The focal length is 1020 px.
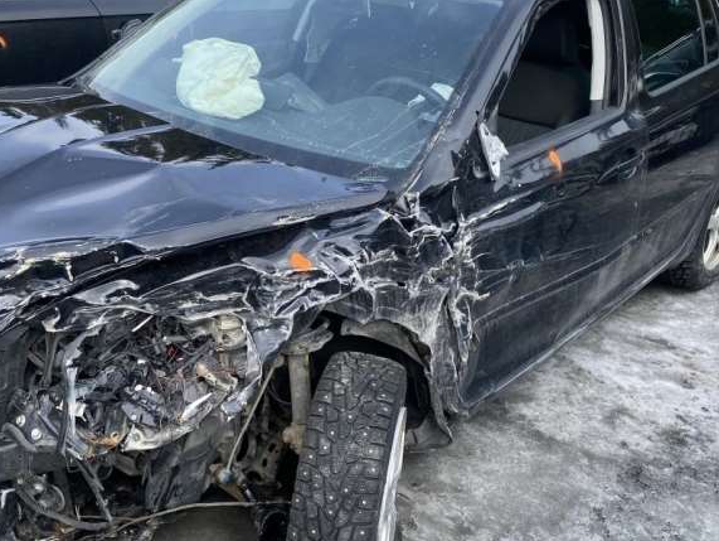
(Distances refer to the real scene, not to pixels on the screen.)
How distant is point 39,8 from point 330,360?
10.8ft

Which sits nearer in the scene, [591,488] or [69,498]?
[69,498]

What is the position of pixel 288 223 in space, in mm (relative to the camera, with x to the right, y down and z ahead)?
(-188, -124, 2692)

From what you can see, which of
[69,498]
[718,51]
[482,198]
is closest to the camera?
[69,498]

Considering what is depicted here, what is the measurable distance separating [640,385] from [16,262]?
2.84 metres

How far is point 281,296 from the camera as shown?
258 centimetres

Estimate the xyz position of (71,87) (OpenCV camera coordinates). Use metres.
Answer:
(-1.09, -0.69, 3.75)

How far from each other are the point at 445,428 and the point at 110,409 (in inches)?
45.0

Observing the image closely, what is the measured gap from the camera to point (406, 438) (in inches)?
128

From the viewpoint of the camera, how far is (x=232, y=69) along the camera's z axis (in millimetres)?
3592

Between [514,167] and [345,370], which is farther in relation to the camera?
[514,167]

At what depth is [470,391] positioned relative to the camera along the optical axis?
10.8 ft

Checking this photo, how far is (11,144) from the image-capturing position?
2.99 m

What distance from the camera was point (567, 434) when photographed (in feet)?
12.9

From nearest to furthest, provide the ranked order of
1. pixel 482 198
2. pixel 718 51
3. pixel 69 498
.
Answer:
pixel 69 498 → pixel 482 198 → pixel 718 51

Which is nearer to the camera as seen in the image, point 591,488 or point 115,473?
point 115,473

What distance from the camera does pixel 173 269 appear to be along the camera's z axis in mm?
2546

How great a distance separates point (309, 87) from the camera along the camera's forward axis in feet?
11.3

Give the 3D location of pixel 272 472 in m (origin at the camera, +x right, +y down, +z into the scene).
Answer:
(-0.25, 0.59, 2.98)

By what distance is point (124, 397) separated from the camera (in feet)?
8.03

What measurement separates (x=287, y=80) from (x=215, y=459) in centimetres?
137

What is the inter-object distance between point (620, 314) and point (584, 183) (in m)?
1.62

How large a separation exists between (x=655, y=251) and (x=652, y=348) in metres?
0.50
